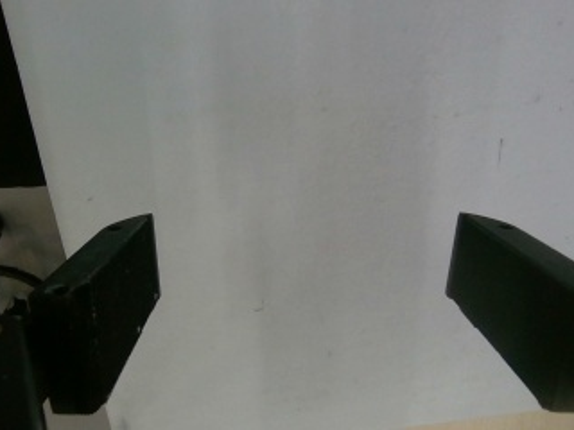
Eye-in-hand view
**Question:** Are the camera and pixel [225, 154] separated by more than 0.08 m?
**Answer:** Yes.

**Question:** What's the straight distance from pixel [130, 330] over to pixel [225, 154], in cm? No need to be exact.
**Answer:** 13 cm.

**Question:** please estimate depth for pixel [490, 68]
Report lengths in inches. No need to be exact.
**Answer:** 8 in.

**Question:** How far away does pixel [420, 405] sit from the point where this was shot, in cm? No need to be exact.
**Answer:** 26 cm.

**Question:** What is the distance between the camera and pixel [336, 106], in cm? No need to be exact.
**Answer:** 20 cm.

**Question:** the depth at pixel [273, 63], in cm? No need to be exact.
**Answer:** 19 cm.

